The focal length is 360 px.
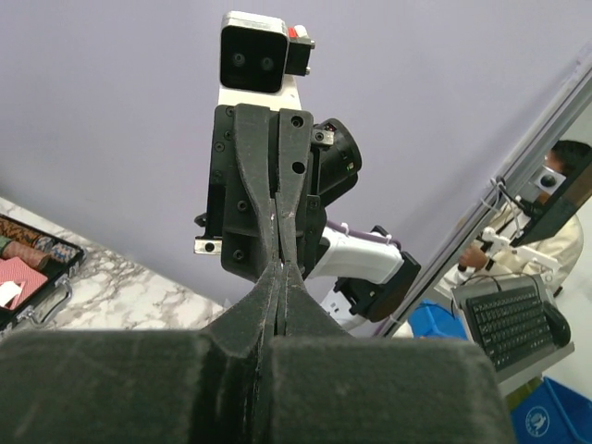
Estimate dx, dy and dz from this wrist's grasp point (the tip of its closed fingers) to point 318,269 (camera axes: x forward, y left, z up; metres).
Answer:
(0.265, -0.029, -0.030)

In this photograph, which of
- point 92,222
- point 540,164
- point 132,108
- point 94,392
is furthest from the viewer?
point 92,222

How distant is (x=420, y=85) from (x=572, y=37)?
0.235 m

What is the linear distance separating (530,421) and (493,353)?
1912 mm

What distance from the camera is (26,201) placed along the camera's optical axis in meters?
0.899

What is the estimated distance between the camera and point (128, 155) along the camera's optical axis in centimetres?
80.7

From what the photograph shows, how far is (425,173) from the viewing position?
706 millimetres

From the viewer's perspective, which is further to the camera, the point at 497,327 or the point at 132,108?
the point at 132,108

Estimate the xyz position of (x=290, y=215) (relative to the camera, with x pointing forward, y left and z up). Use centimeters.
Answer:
(18.1, 0.4, 0.6)

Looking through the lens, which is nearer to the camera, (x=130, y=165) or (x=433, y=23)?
(x=433, y=23)

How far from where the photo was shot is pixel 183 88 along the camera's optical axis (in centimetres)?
72.1

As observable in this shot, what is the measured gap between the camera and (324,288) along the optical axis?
862mm

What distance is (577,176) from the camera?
0.582 metres

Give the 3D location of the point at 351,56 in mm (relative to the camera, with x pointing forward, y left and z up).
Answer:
(637, -93, 300)

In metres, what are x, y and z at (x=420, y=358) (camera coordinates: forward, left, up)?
(0.032, -0.011, -0.012)

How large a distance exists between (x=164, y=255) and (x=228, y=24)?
777mm

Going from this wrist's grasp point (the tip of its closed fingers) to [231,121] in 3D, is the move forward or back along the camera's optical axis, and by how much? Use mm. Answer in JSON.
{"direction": "forward", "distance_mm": 76}

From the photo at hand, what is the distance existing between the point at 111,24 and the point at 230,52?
0.627 meters

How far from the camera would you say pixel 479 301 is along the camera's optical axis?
65.4cm

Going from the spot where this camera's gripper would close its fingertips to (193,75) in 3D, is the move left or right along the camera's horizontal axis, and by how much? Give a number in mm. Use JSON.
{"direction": "left", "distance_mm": 199}

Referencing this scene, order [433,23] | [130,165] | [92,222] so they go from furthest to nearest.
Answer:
[92,222]
[130,165]
[433,23]

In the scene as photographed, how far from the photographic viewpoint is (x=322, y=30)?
626 millimetres

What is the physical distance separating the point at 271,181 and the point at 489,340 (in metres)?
0.587

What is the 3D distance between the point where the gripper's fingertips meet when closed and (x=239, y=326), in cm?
6.7

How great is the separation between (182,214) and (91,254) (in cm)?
23.1

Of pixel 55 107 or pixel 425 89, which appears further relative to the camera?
pixel 55 107

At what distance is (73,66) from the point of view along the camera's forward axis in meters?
0.737
